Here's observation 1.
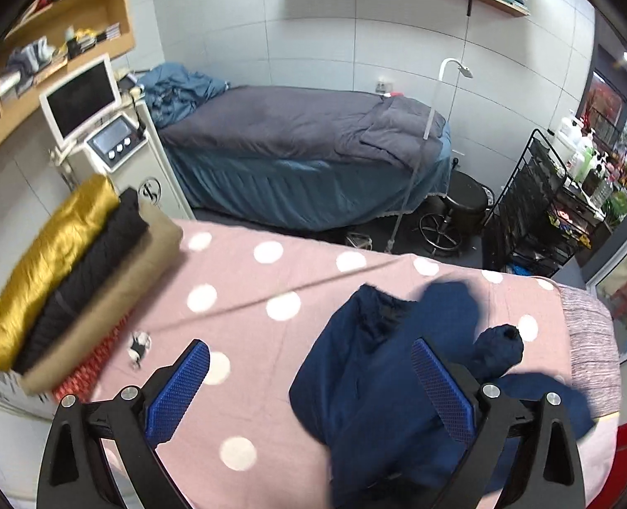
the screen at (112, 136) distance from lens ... 689 mm
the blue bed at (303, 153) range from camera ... 971 mm
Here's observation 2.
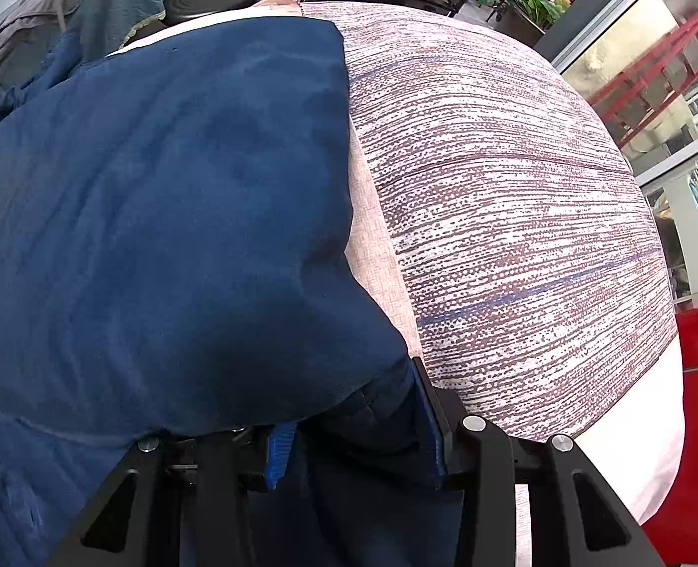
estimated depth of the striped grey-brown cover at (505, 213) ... 132 mm
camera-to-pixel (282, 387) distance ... 78 mm
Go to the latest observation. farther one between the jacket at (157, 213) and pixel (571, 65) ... pixel (571, 65)
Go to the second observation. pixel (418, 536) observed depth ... 84 mm
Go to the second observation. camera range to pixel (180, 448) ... 67 mm
